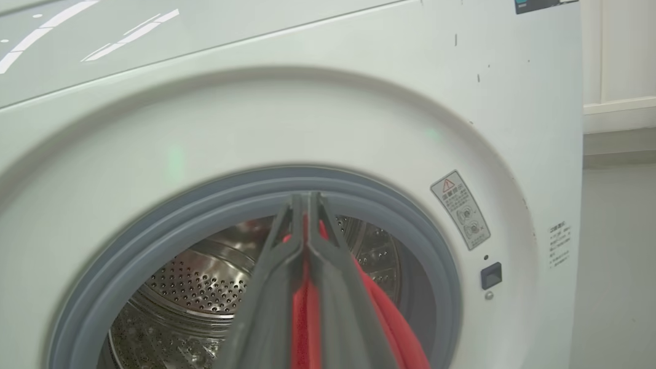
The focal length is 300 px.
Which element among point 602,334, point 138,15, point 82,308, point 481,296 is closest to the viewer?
point 138,15

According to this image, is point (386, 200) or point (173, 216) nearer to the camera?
point (173, 216)

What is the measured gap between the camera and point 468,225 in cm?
27.3

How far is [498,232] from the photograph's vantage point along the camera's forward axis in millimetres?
287

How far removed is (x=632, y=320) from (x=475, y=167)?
0.819m

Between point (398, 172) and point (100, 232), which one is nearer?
point (100, 232)

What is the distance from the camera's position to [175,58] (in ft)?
0.497

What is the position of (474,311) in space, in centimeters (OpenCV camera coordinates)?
(14.5, 12.7, 30.6)

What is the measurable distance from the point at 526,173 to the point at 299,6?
21.8 cm

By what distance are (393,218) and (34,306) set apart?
9.82 inches

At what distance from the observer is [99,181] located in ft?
0.553

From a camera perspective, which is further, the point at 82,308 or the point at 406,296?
the point at 406,296

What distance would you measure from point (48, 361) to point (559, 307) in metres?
0.449

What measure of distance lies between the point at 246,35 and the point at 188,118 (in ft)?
0.190

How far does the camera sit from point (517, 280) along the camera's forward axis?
305 mm

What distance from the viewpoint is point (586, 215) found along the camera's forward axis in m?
1.091

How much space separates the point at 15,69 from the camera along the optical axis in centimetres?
13.0

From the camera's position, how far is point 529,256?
0.951 ft

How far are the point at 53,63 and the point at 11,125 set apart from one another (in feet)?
0.122

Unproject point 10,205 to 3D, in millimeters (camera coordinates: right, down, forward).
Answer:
(-179, 12, 155)

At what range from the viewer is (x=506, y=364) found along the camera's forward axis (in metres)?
0.327

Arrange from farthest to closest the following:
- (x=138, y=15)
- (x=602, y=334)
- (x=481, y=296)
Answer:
(x=602, y=334) → (x=481, y=296) → (x=138, y=15)

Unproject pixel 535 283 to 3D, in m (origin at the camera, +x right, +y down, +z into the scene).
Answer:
(0.200, 0.096, 0.298)
